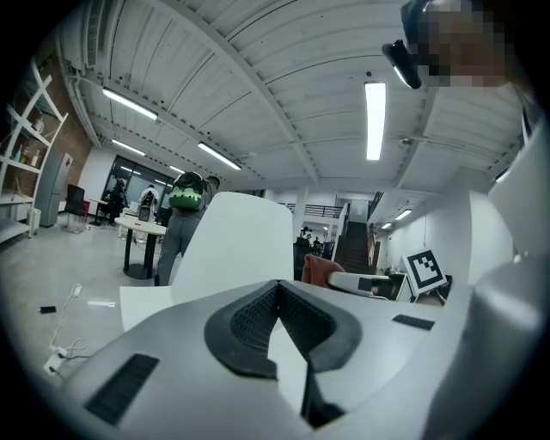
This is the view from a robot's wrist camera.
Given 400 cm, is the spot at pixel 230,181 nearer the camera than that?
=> no
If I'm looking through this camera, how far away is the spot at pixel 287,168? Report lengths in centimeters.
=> ~344 cm
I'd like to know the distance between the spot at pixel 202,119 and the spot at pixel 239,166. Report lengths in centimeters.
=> ~142 cm
